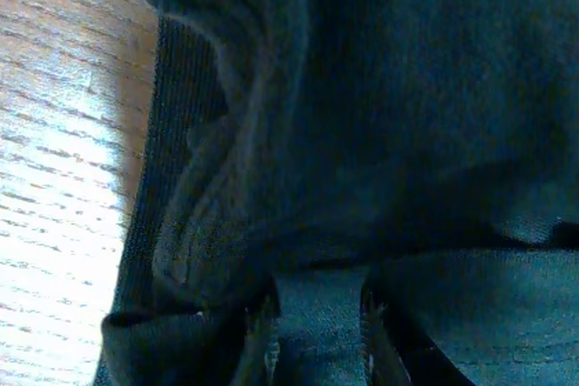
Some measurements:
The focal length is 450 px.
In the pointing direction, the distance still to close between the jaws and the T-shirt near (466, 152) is 1.2 cm.
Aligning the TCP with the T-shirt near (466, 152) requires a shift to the right.
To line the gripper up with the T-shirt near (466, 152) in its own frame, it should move 3.1 cm to the right and 3.2 cm up.
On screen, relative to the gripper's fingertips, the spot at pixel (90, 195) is higher.
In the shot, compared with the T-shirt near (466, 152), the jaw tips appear lower.
